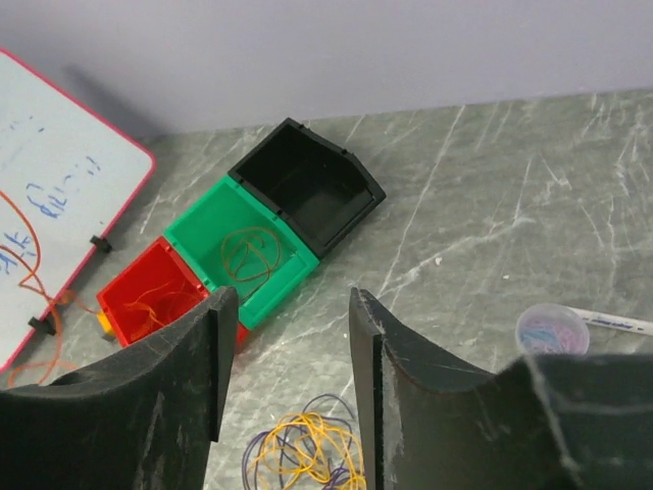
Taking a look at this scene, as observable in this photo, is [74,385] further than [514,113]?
No

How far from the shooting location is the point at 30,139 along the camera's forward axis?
2.183 feet

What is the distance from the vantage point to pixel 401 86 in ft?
2.109

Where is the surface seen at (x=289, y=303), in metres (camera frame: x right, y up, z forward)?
(-0.048, -0.075, 0.567)

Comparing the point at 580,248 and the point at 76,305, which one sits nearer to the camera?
the point at 580,248

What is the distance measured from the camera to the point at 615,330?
0.435 metres

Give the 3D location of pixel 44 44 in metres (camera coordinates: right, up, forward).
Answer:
(-0.476, 0.338, 0.720)

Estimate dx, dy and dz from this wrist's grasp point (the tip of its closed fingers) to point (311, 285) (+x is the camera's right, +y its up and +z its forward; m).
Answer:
(-0.008, -0.034, 0.421)

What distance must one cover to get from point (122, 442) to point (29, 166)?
75.8cm

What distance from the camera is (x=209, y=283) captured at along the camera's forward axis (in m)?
0.525

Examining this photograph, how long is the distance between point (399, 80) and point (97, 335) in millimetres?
579

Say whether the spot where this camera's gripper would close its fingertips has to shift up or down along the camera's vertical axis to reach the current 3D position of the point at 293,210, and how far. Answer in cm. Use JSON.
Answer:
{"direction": "up", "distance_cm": 6.7}

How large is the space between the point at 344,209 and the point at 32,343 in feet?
1.779

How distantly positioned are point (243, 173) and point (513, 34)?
1.264ft

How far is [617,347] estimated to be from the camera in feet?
1.403

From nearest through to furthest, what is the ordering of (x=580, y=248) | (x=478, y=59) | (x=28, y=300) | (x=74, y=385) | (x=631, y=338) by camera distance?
(x=74, y=385) → (x=631, y=338) → (x=580, y=248) → (x=478, y=59) → (x=28, y=300)

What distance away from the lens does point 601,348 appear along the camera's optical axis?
431 mm

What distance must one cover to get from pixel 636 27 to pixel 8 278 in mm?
889

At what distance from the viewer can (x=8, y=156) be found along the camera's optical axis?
0.652 m

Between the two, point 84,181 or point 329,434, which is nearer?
point 329,434

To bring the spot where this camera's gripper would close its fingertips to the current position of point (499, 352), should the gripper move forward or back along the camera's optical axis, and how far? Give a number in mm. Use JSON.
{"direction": "forward", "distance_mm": 309}

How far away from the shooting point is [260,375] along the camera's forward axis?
530mm

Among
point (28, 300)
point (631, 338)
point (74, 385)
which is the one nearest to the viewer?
point (74, 385)

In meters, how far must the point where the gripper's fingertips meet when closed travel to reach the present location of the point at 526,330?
0.337

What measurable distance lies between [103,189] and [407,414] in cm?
75.2

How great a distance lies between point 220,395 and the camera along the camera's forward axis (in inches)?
4.93

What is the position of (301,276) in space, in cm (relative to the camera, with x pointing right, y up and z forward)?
(-3.1, -3.8, 54.3)
